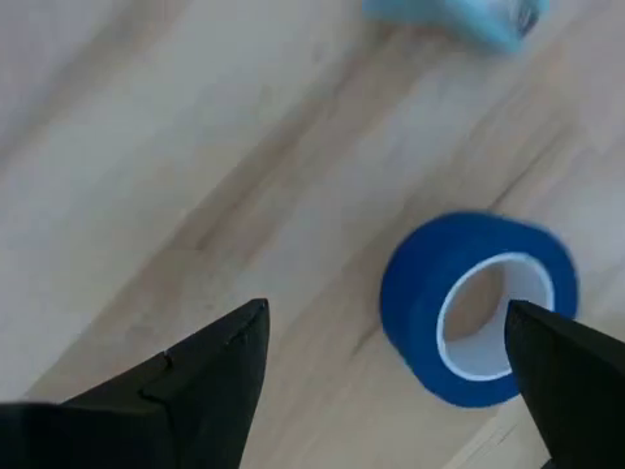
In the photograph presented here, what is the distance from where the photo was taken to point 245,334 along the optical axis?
0.088 meters

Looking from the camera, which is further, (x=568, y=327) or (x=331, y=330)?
(x=331, y=330)

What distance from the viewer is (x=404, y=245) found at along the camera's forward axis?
0.455ft

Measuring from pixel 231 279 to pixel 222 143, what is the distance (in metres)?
0.041

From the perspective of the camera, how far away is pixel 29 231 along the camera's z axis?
11.8cm

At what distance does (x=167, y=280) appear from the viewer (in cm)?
12.8

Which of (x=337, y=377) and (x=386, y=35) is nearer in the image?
(x=386, y=35)

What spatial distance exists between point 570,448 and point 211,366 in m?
0.069

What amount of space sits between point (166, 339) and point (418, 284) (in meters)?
0.079

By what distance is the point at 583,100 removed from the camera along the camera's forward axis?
143mm

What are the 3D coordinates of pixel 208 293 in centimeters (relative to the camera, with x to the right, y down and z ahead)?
(-3.1, 1.8, 13.2)

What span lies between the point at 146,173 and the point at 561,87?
13.9 cm

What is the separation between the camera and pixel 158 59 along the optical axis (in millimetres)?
115

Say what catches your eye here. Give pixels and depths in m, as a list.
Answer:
- blue tape roll (477, 306): 0.152 m

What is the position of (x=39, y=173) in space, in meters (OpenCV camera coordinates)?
(-0.071, -0.016, 0.116)

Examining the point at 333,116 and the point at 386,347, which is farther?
the point at 386,347

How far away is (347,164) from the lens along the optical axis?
13.1cm

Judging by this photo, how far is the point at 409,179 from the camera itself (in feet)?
0.448
